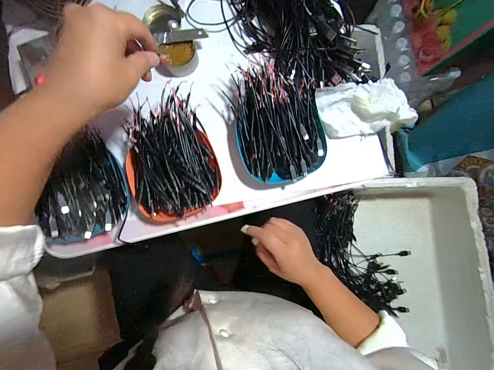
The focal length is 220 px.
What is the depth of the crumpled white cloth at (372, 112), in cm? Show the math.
Opposite edges: (318, 114), (407, 101)
Actual size ≈ 14.7 cm
Size in the image = sqrt((407 - 318)^2 + (114 - 101)^2) = 90 px
Depth = focal length * actual size / size in the image = 220 * 14.7 / 90 = 35.9 cm
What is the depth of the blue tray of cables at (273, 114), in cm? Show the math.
Opposite edges: (271, 60), (271, 184)
Actual size ≈ 20.1 cm
Size in the image = 184 - 60 = 124 px
Depth = focal length * actual size / size in the image = 220 * 20.1 / 124 = 35.7 cm
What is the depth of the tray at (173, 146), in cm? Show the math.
Opposite edges: (165, 85), (164, 222)
Actual size ≈ 21.8 cm
Size in the image = sqrt((165 - 164)^2 + (222 - 85)^2) = 137 px
Depth = focal length * actual size / size in the image = 220 * 21.8 / 137 = 35.0 cm
